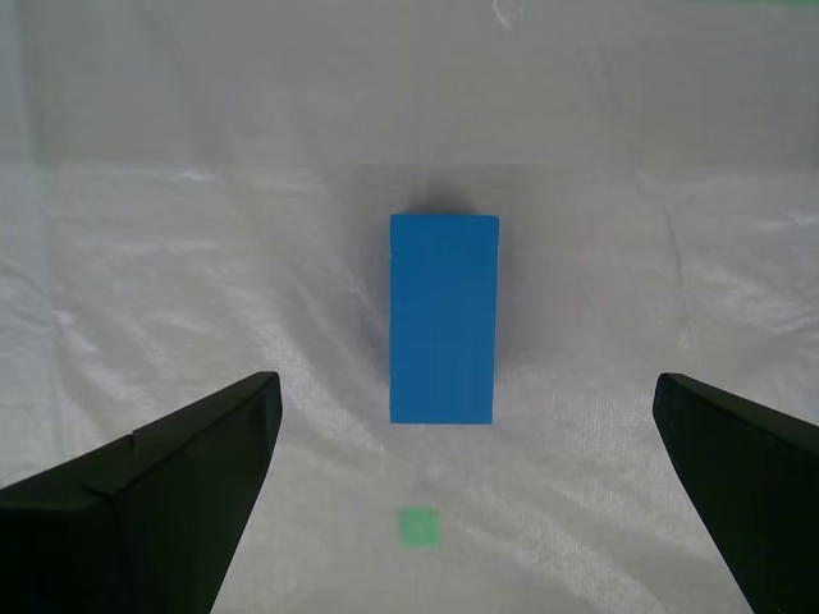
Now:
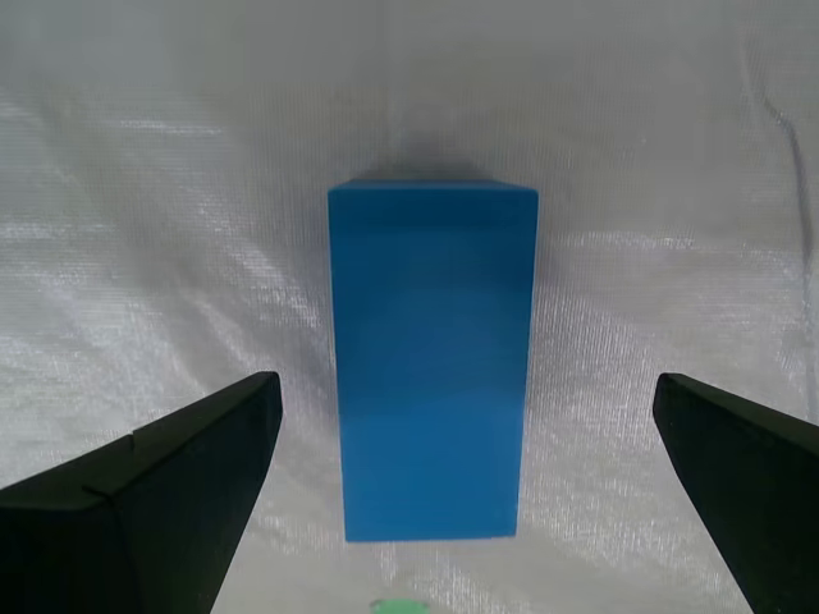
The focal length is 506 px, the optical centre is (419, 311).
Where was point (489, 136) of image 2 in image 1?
[478, 192]
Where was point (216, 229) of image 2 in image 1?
[316, 245]
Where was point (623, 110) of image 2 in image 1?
[556, 178]
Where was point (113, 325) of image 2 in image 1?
[247, 304]
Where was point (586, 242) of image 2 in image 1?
[539, 256]
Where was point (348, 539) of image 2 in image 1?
[394, 423]
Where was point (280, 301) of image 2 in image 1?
[350, 290]
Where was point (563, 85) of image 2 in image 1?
[520, 164]
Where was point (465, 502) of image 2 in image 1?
[462, 401]
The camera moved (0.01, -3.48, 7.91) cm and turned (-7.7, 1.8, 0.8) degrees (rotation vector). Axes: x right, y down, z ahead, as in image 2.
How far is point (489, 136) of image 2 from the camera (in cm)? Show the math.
Same point in image 1: (478, 192)
Lens distortion: small
Corrected for the turn = (478, 192) rotated by (7.7, -1.8, -0.8) degrees = (462, 117)
Shift in x = 462 - 489 = -27 px
Pixels from centre = 462 - 419 = 43 px
Depth = (focal length * move right - pixels from centre * move ahead) / shift = (506 * 0.01 - 43 * 7.91) / (-27) = (5.06 - 340.13) / (-27) = -335.07 / (-27) = 12.4 cm
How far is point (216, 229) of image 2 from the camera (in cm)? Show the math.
Same point in image 1: (316, 245)
Lens distortion: small
Corrected for the turn = (316, 245) rotated by (7.7, -1.8, -0.8) degrees = (295, 175)
Shift in x = 295 - 216 = 79 px
Pixels from centre = 295 - 419 = -124 px
Depth = (focal length * move right - pixels from centre * move ahead) / shift = (506 * 0.01 - (-124) * 7.91) / 79 = (5.06 - (-980.84)) / 79 = 985.9 / 79 = 12.5 cm
